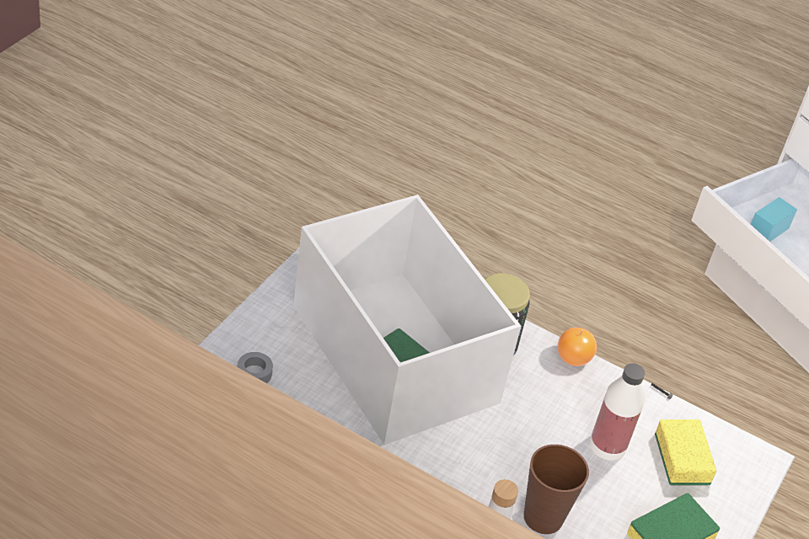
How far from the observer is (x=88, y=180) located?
10.919ft

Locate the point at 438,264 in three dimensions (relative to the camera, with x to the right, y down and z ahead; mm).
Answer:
(52, -8, 2175)

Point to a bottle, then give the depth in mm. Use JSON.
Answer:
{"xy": [618, 414], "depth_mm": 2009}

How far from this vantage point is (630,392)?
1.989m

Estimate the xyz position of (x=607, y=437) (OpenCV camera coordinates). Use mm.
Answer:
(293, 243, 2047)

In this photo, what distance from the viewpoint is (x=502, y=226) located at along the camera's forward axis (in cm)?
339.6

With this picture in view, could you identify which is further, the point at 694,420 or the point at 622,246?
the point at 622,246

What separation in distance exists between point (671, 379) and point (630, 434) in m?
1.091

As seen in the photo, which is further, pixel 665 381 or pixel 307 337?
pixel 665 381

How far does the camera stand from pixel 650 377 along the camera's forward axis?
10.181ft

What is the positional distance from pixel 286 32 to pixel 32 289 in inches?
97.82

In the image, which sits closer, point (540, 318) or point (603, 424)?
point (603, 424)

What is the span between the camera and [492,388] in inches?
82.25

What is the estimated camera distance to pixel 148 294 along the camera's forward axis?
10.142 feet

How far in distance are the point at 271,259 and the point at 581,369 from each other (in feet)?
3.874

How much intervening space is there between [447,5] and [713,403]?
5.024 feet

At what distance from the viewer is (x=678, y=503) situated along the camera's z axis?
2.000 metres

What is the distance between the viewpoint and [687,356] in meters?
3.163
